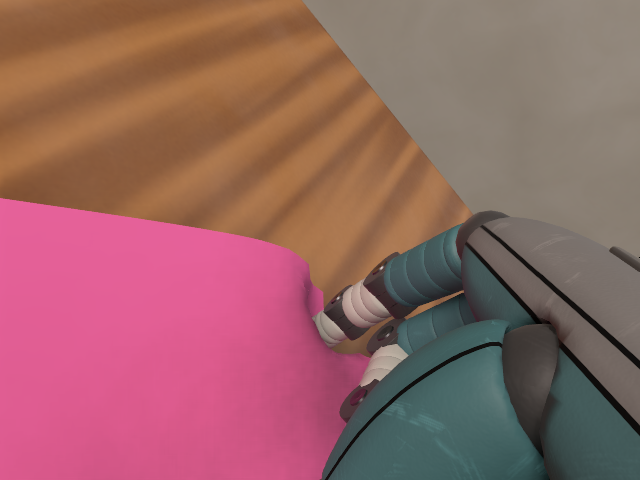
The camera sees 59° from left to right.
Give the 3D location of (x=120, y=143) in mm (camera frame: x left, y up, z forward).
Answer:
(62, 30, 176)

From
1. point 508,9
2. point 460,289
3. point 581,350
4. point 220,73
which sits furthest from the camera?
point 508,9

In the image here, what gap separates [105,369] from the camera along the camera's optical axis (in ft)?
0.350

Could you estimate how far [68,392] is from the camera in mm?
100

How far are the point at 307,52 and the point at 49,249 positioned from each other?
0.697 ft

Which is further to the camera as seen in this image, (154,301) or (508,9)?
(508,9)

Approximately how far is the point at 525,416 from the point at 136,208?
5.11 inches

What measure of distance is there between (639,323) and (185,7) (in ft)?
0.715

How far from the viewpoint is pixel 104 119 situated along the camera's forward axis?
17.6cm

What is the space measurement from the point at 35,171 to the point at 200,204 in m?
0.052

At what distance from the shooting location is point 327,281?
216 mm

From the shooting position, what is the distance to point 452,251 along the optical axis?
125 mm

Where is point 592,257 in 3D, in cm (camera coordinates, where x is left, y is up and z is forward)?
(-4.1, -0.3, 8.5)

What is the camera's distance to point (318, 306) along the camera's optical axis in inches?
7.48

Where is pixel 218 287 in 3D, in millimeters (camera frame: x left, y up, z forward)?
(25, -11, 137)

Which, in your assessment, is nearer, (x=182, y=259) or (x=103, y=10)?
(x=182, y=259)

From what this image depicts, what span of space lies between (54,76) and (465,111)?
6.328 feet

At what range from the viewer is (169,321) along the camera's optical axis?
0.122 m

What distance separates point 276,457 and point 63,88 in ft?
0.405

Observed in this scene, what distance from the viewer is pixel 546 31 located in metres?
1.752

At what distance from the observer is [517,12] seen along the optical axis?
1.754m

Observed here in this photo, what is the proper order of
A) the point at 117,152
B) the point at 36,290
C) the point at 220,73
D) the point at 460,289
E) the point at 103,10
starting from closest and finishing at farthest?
the point at 36,290, the point at 460,289, the point at 117,152, the point at 103,10, the point at 220,73
